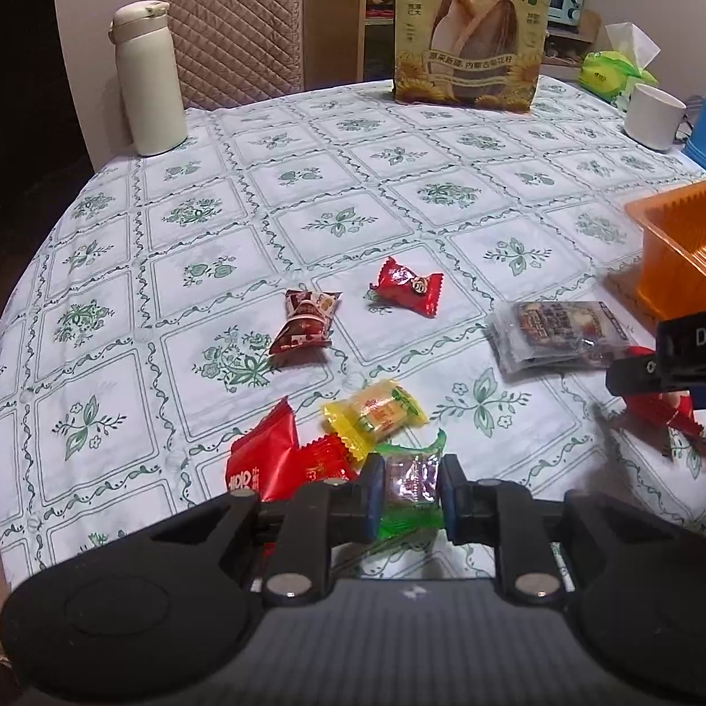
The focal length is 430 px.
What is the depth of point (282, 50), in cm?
83.5
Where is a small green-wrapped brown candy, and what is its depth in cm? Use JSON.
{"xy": [411, 481], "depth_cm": 13.5}
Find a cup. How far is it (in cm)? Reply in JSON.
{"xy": [652, 116], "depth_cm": 44.7}
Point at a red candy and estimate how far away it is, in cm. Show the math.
Pixel: (408, 284)
Edges: (377, 278), (439, 297)
Span in the image = √((439 − 377)² + (297 − 278)²) = 65 px
Physical span ≈ 3.8 cm
Distance from the camera = focal length × physical span ÷ span in the image = 430 × 3.8 ÷ 65 = 25.1 cm
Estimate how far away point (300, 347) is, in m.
0.224
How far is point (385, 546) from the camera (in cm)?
16.8
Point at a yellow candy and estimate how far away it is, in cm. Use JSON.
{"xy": [374, 410], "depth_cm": 19.2}
